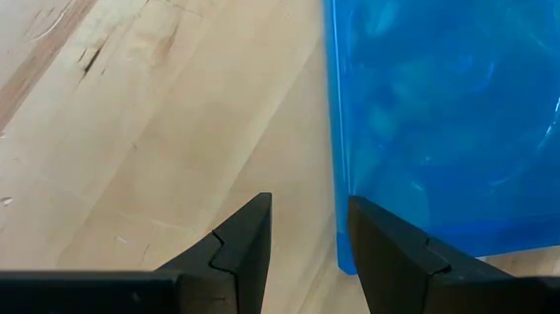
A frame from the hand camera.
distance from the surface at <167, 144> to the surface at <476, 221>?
Just about 15 cm.
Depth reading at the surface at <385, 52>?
That's 15 cm.
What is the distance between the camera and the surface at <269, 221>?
About 9 cm.
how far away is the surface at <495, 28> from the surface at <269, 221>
~16 cm
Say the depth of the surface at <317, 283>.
Somewhere near 15 cm.
